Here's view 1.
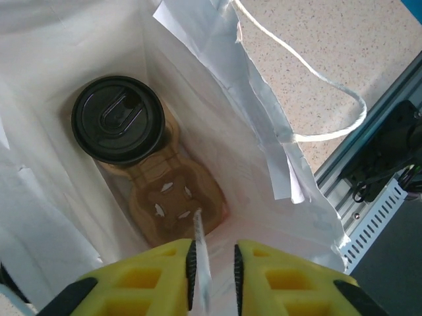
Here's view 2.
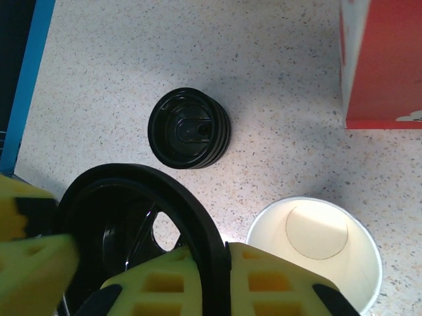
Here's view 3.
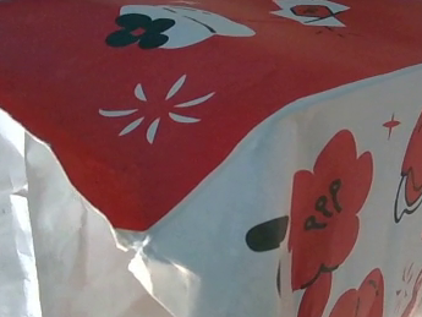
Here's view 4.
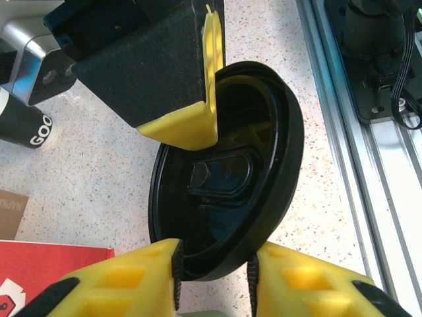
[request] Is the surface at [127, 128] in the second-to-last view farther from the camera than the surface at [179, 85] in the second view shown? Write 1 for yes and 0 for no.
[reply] 0
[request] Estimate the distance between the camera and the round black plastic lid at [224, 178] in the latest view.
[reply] roughly 4.7 in
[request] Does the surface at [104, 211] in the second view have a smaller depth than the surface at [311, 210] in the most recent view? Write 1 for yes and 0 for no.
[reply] 1
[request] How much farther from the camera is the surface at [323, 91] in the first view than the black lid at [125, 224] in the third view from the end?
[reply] 12.3 in
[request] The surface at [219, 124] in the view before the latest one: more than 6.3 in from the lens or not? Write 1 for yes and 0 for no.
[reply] 0
